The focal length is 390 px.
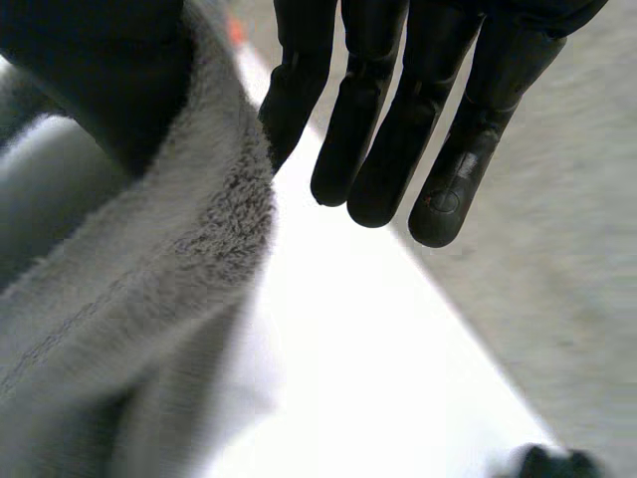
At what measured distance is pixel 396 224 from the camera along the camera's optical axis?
2.392ft

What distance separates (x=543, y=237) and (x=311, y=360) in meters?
0.473

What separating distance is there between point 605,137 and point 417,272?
338 mm

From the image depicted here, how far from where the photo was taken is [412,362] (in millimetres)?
440

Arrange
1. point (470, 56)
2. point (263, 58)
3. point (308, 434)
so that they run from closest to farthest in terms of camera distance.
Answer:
point (308, 434) → point (470, 56) → point (263, 58)

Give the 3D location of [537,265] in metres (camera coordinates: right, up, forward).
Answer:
(0.352, -0.047, 0.615)

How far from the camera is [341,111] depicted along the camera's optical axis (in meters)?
0.129

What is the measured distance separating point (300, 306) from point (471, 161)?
271mm

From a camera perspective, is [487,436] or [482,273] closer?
[487,436]

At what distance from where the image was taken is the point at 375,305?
469mm

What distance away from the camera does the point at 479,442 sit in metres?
0.425

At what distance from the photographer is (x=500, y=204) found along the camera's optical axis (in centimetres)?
63.9

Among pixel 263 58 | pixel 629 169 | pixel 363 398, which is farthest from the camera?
pixel 263 58

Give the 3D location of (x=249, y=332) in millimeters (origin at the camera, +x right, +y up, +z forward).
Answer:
(-49, -72, 293)

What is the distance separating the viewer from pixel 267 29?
864 millimetres

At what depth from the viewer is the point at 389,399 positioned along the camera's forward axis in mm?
361

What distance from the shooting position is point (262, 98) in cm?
69.7

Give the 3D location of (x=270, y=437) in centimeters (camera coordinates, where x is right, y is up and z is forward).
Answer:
(-2.8, -12.7, 24.5)

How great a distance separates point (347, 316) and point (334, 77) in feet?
1.800

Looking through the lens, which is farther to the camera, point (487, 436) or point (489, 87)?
point (487, 436)

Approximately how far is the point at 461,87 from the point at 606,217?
302 millimetres

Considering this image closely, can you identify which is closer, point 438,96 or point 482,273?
point 438,96

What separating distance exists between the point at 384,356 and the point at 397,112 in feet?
1.095
